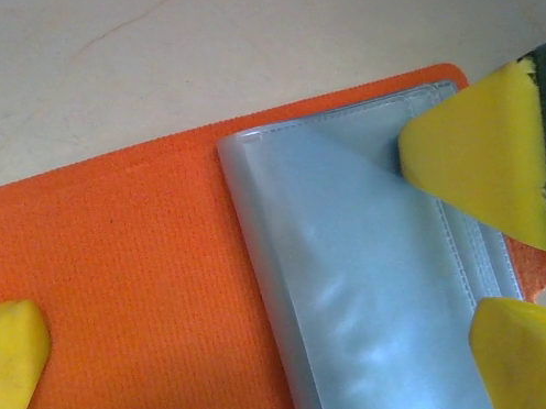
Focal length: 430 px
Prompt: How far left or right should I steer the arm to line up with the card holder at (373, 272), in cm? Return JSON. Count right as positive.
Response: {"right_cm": 3.0}

